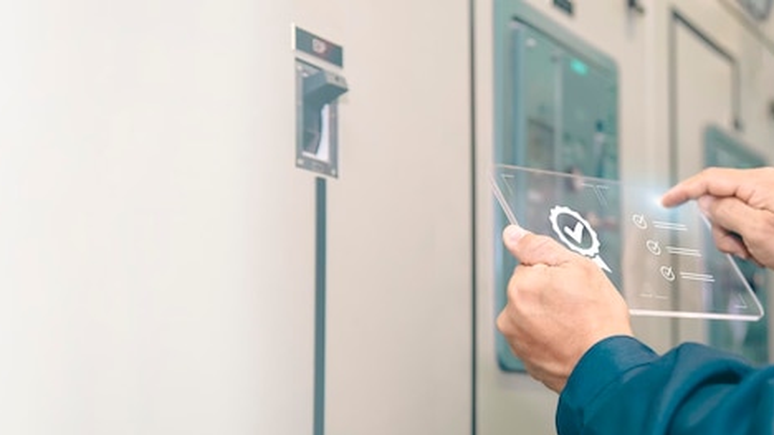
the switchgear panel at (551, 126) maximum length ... 1.8 feet
